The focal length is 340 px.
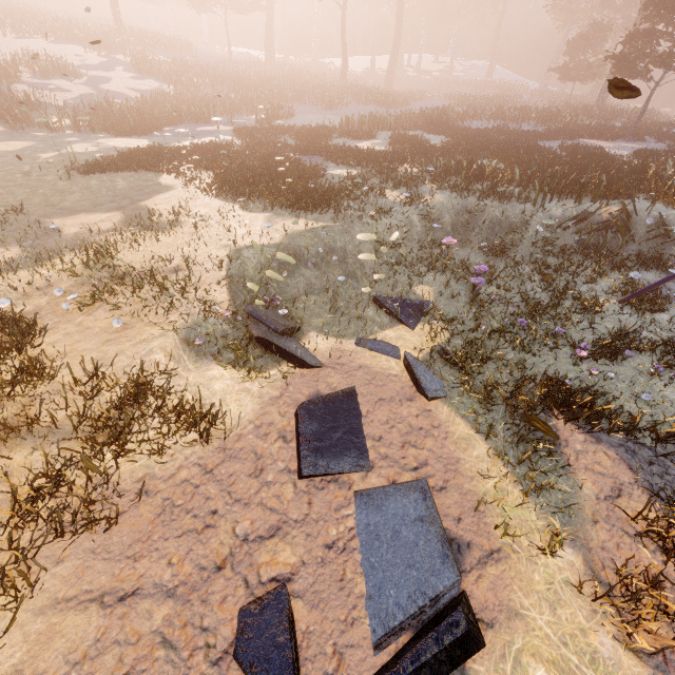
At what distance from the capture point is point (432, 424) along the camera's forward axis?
5.83 metres

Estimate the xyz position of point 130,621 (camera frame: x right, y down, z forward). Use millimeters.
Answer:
(-2167, 2972, 3529)

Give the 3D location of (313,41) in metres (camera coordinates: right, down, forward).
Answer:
(-5.09, -63.50, 72.44)

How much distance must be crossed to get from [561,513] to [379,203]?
10.2 meters

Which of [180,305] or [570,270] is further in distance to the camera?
[570,270]

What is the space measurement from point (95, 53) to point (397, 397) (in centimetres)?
4771

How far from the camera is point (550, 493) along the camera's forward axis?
4891 mm

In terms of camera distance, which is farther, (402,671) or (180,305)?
(180,305)

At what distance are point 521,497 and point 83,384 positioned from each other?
284 inches

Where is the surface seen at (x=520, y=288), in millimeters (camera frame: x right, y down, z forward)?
(4960, -1329, 9148)

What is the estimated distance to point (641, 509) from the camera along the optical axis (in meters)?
4.48

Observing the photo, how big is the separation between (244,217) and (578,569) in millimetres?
10869

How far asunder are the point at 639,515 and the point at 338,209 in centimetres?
963

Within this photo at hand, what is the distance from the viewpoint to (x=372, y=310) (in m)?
8.48

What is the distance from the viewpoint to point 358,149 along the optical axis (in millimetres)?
17875

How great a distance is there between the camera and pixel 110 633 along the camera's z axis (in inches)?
135

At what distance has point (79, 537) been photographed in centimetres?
427

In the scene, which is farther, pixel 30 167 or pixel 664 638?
pixel 30 167

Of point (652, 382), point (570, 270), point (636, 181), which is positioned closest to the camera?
point (652, 382)

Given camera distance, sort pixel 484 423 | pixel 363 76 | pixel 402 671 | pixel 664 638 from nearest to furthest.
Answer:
pixel 402 671 < pixel 664 638 < pixel 484 423 < pixel 363 76

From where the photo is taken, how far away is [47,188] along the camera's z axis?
41.5 feet

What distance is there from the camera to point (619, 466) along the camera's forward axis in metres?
5.29

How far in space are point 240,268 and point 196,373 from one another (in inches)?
117
